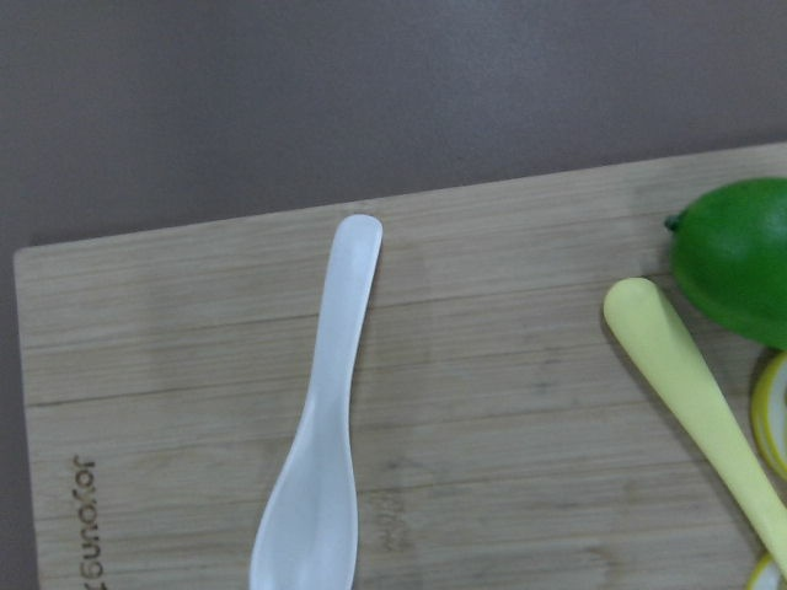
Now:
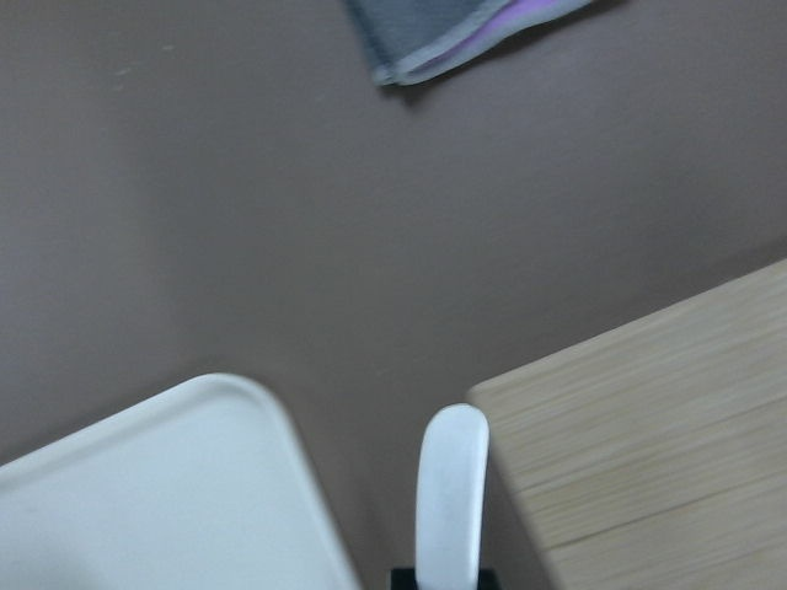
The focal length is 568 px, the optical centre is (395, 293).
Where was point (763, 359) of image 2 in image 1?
[250, 287]
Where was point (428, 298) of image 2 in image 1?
[26, 162]
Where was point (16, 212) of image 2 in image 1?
out of view
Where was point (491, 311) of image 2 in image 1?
[74, 190]
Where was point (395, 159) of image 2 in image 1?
[41, 26]
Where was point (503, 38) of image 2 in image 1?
out of view
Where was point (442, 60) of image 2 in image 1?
out of view
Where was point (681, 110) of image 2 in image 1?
[285, 65]
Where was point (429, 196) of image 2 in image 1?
[58, 70]
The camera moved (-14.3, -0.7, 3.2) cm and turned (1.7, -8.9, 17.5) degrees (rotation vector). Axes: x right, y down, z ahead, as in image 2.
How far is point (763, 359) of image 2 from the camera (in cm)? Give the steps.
Match in image 1: (250, 287)
Lens distortion: small
With the camera's turn undone = (250, 287) rotated by (-1.7, 8.9, -17.5) degrees = (347, 333)
Parallax in x = 347 − 763 = -416 px
Pixels from centre = 347 − 395 = -48 px
Depth = (focal length × move right − pixels from centre × move ahead) / parallax = (568 × (-14.3) − (-48) × 3.2) / (-416) = (-8122.4 − (-153.6)) / (-416) = -7968.8 / (-416) = 19.2 cm
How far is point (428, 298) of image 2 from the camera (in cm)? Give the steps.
Match in image 1: (26, 162)
Lens distortion: small
With the camera's turn undone = (26, 162) rotated by (-1.7, 8.9, -17.5) degrees = (124, 284)
Parallax in x = 124 − 428 = -304 px
Pixels from centre = 124 − 395 = -271 px
Depth = (focal length × move right − pixels from centre × move ahead) / parallax = (568 × (-14.3) − (-271) × 3.2) / (-304) = (-8122.4 − (-867.2)) / (-304) = -7255.2 / (-304) = 23.9 cm
